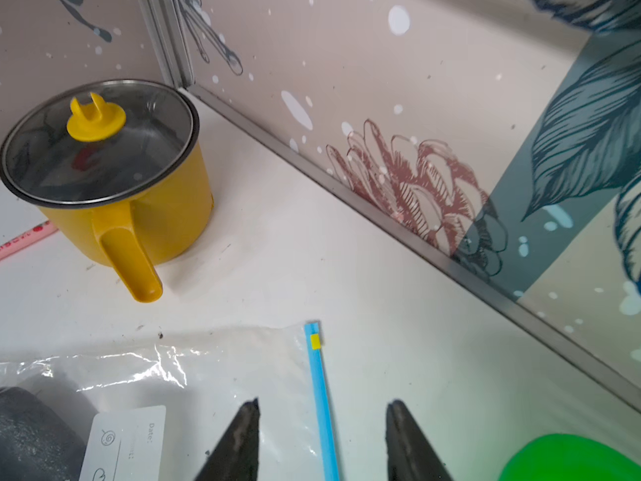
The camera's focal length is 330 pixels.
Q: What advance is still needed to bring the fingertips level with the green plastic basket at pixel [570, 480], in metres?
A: Close to 0.069 m.
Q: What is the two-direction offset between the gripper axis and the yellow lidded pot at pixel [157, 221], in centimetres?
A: The in-plane displacement from the gripper axis to the yellow lidded pot at pixel [157, 221] amounts to 16.2 cm to the left and 5.2 cm down.
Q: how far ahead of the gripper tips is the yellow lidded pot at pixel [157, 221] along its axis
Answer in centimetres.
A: Something like 22.8 cm.
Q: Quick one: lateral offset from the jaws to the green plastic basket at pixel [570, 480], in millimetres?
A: About 167 mm to the right.
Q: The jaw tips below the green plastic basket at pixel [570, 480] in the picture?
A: No.
